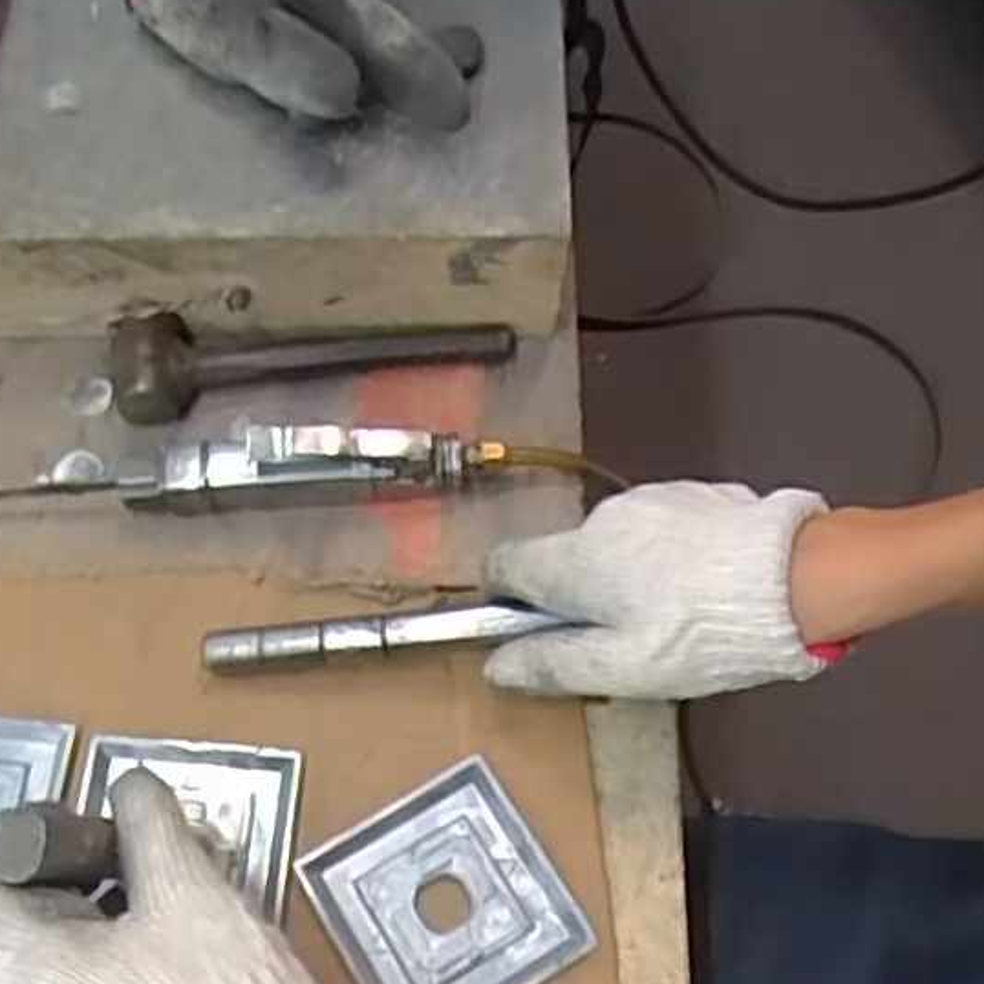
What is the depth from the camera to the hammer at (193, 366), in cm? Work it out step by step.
Opposite edges: (106, 356), (512, 356)
Physical span across the line of sight ≈ 19.5 cm
Span in pixels = 512 − 106 = 406 px
Focal length ≈ 1120 px
Depth = focal length × physical span ÷ span in pixels = 1120 × 19.5 ÷ 406 = 53.8 cm
